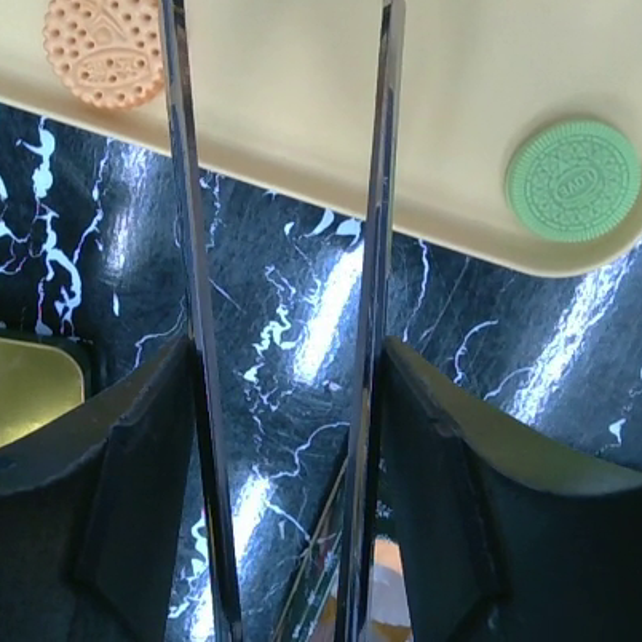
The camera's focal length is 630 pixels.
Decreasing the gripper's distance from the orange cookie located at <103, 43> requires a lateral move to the left.
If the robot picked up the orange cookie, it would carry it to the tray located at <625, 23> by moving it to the right in the frame.
